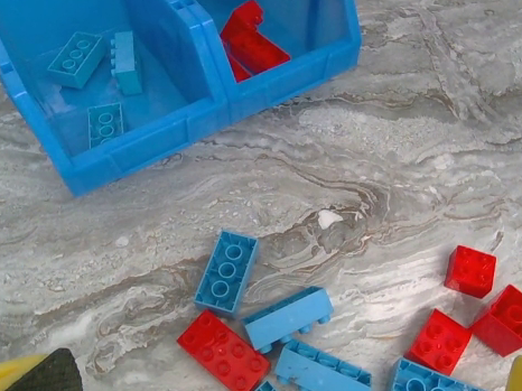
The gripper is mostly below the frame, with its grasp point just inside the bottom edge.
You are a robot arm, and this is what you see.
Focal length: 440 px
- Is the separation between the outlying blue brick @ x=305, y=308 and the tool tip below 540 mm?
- Yes
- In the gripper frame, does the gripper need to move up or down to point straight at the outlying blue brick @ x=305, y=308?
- Down
